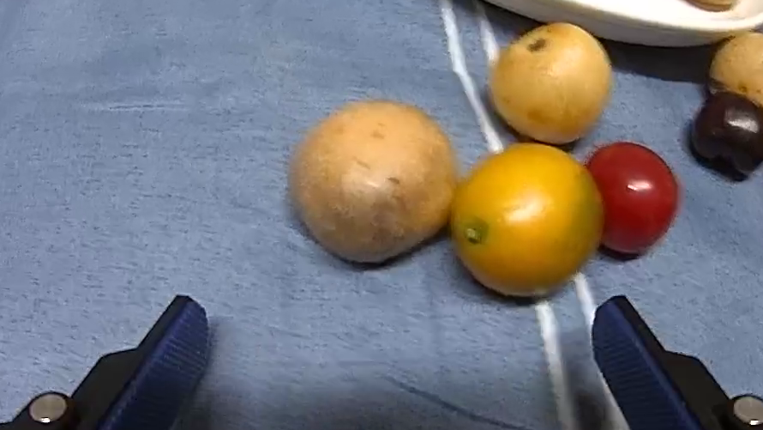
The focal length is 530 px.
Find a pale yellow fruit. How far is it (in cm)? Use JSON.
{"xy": [550, 83], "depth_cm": 14.9}
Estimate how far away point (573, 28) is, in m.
0.156
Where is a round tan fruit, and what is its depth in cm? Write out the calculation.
Position in the image: (373, 182)
Edge pixels: (302, 224), (446, 137)
Size in the image = sqrt((446 - 302)^2 + (224 - 137)^2) = 168 px
Actual size ≈ 4.3 cm
Depth = focal length * actual size / size in the image = 530 * 4.3 / 168 = 13.6 cm
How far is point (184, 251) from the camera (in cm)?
13.4
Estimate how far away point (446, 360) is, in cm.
12.4
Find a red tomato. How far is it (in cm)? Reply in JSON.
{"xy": [634, 199], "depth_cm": 13.1}
